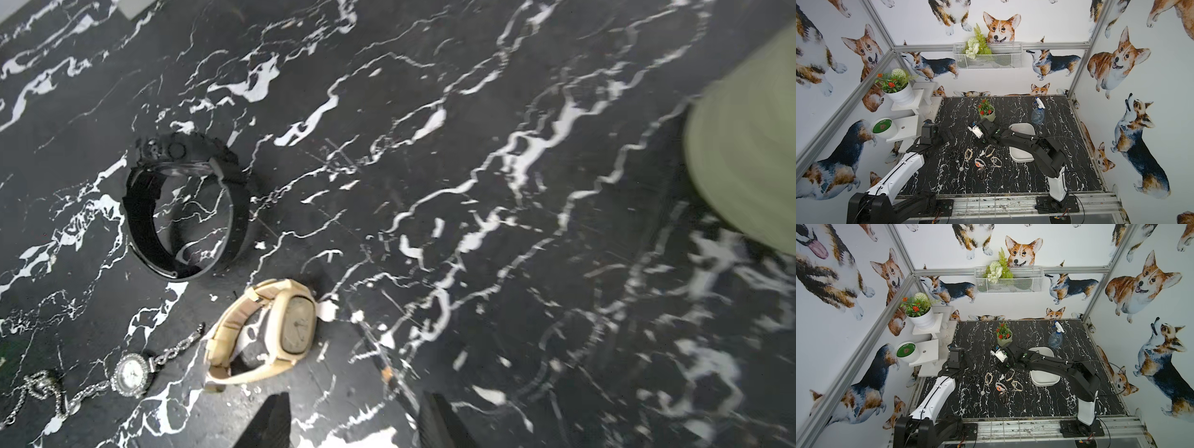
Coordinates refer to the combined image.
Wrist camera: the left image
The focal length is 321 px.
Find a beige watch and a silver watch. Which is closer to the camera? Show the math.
Beige watch: pixel (278, 329), depth ~ 15.7 cm
Silver watch: pixel (131, 372), depth ~ 19.4 cm
Comparison: 15.7 < 19.4
Answer: beige watch
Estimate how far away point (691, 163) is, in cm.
17.8
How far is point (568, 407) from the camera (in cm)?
16.1
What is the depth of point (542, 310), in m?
0.17
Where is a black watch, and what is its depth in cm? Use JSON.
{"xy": [189, 204], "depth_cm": 22.2}
